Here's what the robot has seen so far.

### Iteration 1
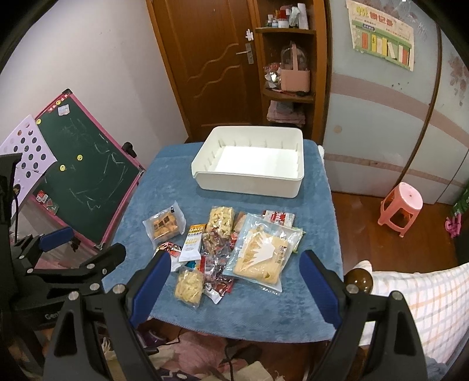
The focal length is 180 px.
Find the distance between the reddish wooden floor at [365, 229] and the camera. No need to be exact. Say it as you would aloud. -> one thousand forty-three millimetres

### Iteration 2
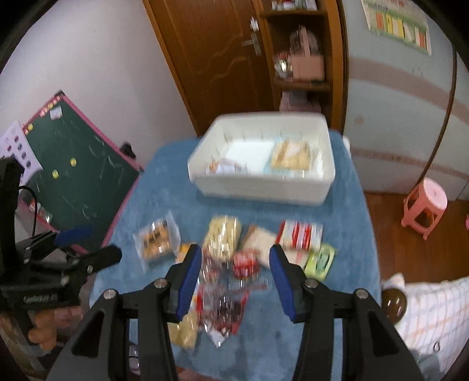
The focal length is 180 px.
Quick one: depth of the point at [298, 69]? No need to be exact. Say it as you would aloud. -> seven hundred eleven millimetres

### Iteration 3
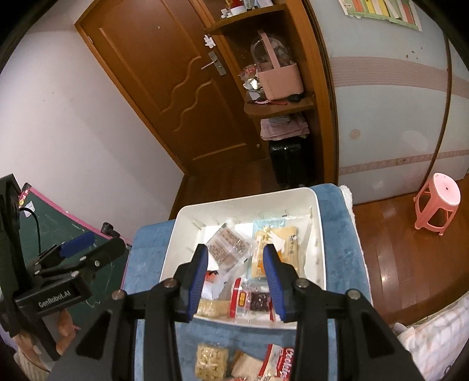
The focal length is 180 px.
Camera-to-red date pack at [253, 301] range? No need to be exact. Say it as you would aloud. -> two hundred ninety-seven millimetres
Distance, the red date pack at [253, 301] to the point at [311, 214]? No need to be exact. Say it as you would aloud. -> two hundred nine millimetres
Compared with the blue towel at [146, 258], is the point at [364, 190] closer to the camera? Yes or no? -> no
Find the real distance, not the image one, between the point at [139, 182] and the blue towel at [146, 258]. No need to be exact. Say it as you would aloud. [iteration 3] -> nine hundred seventeen millimetres
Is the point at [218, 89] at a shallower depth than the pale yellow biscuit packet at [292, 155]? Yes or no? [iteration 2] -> no
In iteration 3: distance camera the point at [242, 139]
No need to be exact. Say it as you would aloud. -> one thousand four hundred thirty-eight millimetres
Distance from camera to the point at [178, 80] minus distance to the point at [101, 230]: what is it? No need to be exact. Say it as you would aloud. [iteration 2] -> six hundred ninety-four millimetres
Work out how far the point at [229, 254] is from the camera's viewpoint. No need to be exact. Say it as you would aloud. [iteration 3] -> three hundred fifty-two millimetres
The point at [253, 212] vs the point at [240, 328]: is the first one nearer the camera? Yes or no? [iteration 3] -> no
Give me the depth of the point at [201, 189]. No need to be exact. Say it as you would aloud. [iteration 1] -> five hundred fifty-seven millimetres
